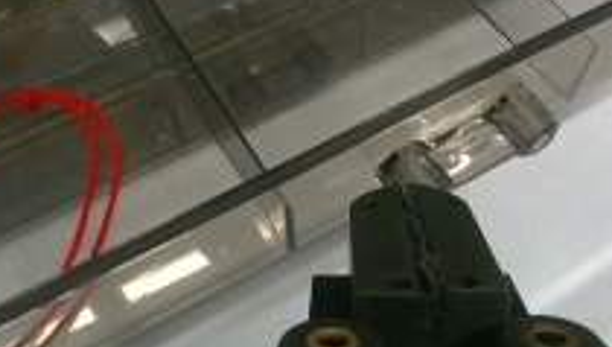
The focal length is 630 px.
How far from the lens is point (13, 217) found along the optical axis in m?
0.199

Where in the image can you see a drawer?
(208, 202)

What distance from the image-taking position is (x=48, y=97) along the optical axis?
171mm

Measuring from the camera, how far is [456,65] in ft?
0.769

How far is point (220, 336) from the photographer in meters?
0.183

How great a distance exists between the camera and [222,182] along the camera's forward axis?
0.212 meters

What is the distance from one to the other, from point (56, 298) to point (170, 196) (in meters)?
0.121

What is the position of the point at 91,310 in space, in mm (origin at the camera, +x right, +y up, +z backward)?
(-33, -21, -99)

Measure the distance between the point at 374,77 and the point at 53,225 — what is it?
12.1 centimetres

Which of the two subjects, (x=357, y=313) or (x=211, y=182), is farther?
(x=211, y=182)

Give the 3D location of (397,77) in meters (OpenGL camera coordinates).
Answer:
(0.034, 0.035, -0.234)

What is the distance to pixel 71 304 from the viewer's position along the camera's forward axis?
0.308ft

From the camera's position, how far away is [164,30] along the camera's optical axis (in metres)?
0.181

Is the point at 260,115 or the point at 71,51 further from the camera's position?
the point at 260,115

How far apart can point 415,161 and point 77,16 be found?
105 millimetres

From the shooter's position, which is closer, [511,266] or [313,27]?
[511,266]

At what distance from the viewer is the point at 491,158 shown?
0.117 m

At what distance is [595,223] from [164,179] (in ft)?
0.464
